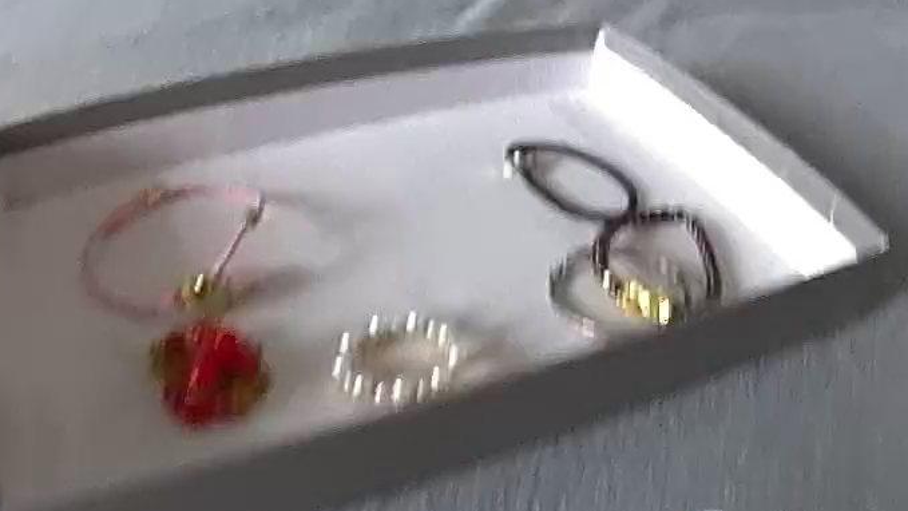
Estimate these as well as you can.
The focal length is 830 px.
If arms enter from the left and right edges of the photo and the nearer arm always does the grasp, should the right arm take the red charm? no
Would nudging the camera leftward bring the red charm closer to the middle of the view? yes
